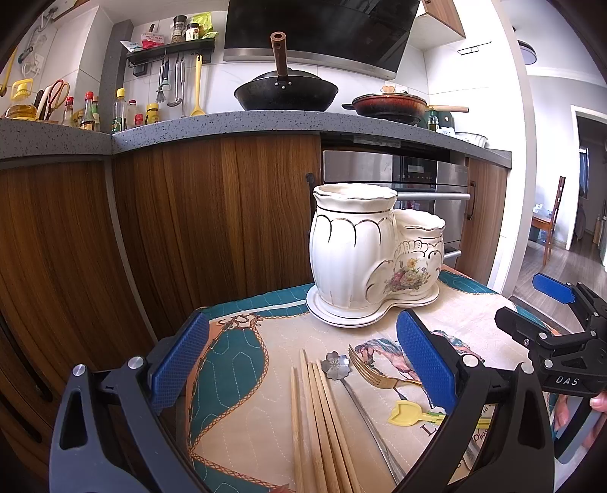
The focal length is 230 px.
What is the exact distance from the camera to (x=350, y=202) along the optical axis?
193 mm

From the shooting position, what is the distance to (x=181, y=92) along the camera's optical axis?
713mm

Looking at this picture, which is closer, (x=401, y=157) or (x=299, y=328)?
(x=299, y=328)

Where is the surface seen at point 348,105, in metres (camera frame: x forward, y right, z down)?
(0.857, 0.207, -0.618)

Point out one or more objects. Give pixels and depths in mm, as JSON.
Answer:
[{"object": "yellow plastic fork", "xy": [408, 413], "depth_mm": 141}, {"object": "white two-pot ceramic holder", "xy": [364, 250], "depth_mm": 201}, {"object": "printed cloth", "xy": [243, 417], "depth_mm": 146}, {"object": "flower-headed spoon", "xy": [335, 366], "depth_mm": 200}, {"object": "gold fork", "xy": [369, 370], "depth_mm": 193}]

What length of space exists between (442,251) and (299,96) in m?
0.61

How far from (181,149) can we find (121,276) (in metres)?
0.29

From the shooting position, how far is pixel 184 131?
35.5 cm

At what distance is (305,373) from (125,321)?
40.3cm

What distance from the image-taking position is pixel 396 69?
90.4 cm

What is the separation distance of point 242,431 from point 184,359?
0.359 feet

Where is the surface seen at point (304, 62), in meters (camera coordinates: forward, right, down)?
(0.846, 0.020, -0.883)

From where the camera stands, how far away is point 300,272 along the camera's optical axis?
22.30 inches

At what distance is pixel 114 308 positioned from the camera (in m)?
0.33

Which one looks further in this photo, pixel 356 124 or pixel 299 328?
pixel 356 124

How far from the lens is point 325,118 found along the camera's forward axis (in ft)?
1.41

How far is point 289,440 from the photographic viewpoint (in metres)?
0.13

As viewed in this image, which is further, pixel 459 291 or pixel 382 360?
pixel 459 291
